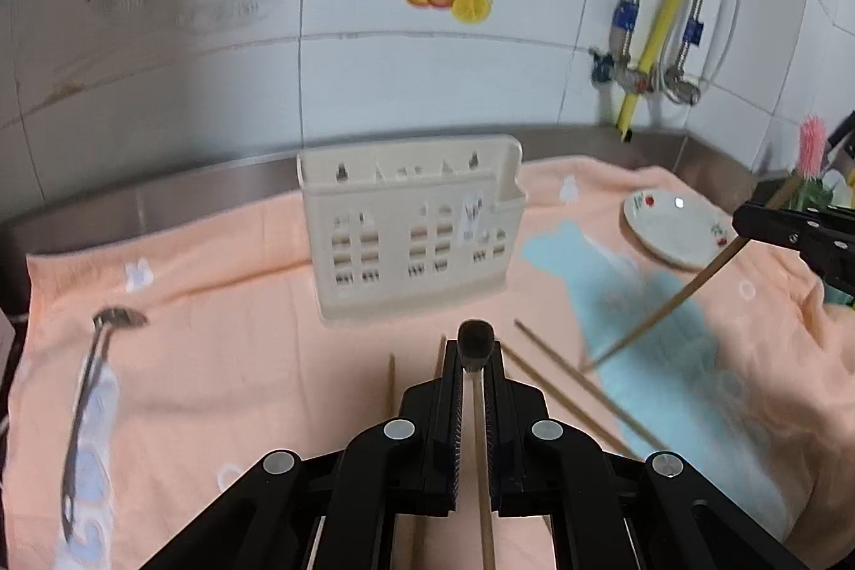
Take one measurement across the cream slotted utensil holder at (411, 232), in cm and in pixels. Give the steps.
Actual size ≈ 15.3 cm
Edges: (407, 139), (426, 308)
Size in the image = sqrt((426 - 407)^2 + (308 - 139)^2) = 170 px
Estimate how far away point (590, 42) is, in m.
0.441
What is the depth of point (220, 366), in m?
0.269
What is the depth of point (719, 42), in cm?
51.3
